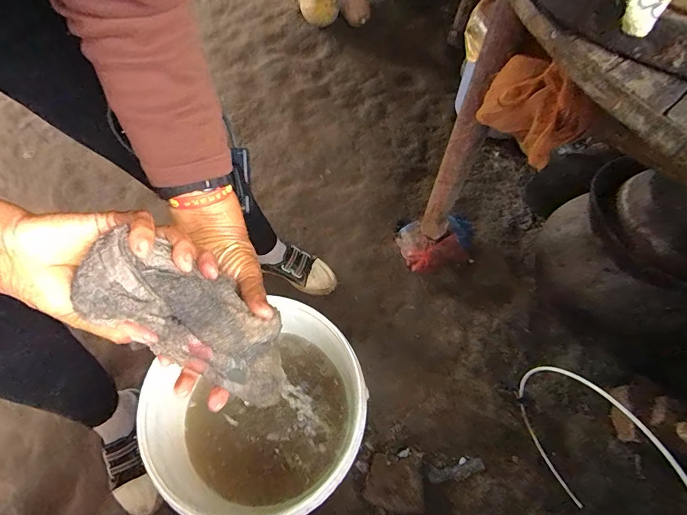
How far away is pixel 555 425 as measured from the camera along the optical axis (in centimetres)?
77.9

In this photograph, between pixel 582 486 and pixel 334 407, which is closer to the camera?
pixel 334 407

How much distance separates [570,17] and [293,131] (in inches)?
38.44

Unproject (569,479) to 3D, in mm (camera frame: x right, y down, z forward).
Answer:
(442, 435, 735)

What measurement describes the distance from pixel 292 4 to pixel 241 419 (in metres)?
1.570

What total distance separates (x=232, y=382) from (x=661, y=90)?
0.417 metres

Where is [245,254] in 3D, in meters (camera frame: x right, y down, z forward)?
(-0.092, -0.002, 0.352)

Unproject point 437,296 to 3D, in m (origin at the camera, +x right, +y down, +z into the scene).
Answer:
(0.233, 0.096, 0.933)

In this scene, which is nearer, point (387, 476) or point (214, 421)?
point (214, 421)

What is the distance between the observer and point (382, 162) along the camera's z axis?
3.805 feet

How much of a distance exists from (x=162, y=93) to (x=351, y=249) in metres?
0.712

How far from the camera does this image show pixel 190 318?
0.267 meters

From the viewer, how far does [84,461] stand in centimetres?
73.6

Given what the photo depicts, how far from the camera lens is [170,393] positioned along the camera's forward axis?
1.710ft

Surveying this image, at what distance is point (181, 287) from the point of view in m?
0.262

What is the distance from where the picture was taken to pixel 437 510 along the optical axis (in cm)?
71.2

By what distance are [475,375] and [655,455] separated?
0.362m

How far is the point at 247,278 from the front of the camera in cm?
33.3

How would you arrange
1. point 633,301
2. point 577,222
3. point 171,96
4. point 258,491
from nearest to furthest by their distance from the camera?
point 171,96 → point 258,491 → point 633,301 → point 577,222

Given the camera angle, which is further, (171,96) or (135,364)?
(135,364)

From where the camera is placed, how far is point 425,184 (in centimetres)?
111.2

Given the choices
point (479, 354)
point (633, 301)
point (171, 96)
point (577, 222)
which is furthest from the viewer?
point (479, 354)

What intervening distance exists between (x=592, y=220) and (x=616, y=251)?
3.07 inches
